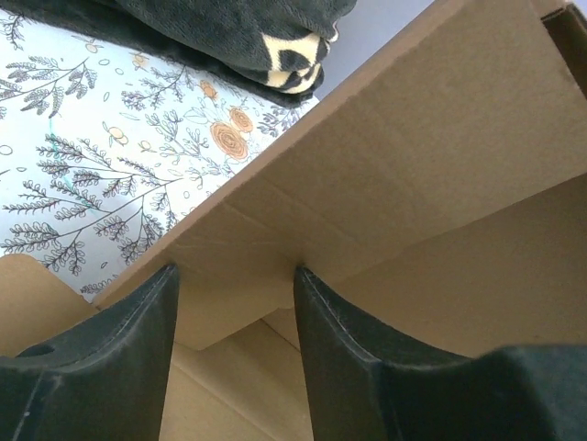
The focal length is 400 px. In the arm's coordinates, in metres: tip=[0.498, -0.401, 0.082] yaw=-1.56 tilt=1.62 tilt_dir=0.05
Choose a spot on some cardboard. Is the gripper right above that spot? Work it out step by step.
Cardboard: at (457, 128)
Spot straight below the gripper: (238, 274)
Offset right in the picture ≈ 0.000 m
Offset up in the picture ≈ -0.007 m (measured parallel to the ground, though from here the point appears above the landing spot)
Picture right, in the arm's axes = (cos(yaw), sin(yaw)) = (cos(-1.56), sin(-1.56)) = (0.011, -1.000)
Picture up, in the arm's axes = (-sin(yaw), cos(yaw)) = (1.000, 0.011)
Move = offset right × picture right + offset up × picture up = 0.000 × (0.011, -1.000) + (-0.007) × (1.000, 0.011) = (-0.007, 0.000) m
New position = tip + move = (0.498, -0.401) + (-0.007, 0.000) = (0.491, -0.401) m
Length of the move = √((-0.007)² + 0.000²) = 0.007 m
Lined up (within 0.02 m)? 0.007 < 0.02, so yes
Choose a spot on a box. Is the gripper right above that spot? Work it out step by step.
Box: at (437, 188)
Spot straight below the gripper: (238, 274)
Offset right in the picture ≈ 0.014 m
Offset up in the picture ≈ -0.006 m (measured parallel to the ground, though from here the point appears above the landing spot)
Picture right, in the arm's axes = (cos(yaw), sin(yaw)) = (cos(-1.56), sin(-1.56)) = (0.011, -1.000)
Picture up, in the arm's axes = (-sin(yaw), cos(yaw)) = (1.000, 0.011)
Move = offset right × picture right + offset up × picture up = 0.014 × (0.011, -1.000) + (-0.006) × (1.000, 0.011) = (-0.006, -0.014) m
New position = tip + move = (0.498, -0.401) + (-0.006, -0.014) = (0.492, -0.415) m
Length of the move = √((-0.006)² + (-0.014)²) = 0.015 m
Lined up (within 0.02 m)? 0.015 < 0.02, so yes
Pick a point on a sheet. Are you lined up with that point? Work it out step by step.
Sheet: at (46, 141)
Spot straight below the gripper: (238, 274)
Offset right in the picture ≈ -0.080 m
Offset up in the picture ≈ 0.084 m
Picture right, in the arm's axes = (cos(yaw), sin(yaw)) = (cos(-1.56), sin(-1.56)) = (0.011, -1.000)
Picture up, in the arm's axes = (-sin(yaw), cos(yaw)) = (1.000, 0.011)
Move = offset right × picture right + offset up × picture up = -0.080 × (0.011, -1.000) + 0.084 × (1.000, 0.011) = (0.083, 0.081) m
New position = tip + move = (0.498, -0.401) + (0.083, 0.081) = (0.581, -0.320) m
Length of the move = √(0.083² + 0.081²) = 0.116 m
Lined up (within 0.02 m)? 0.116 ≥ 0.02, so no
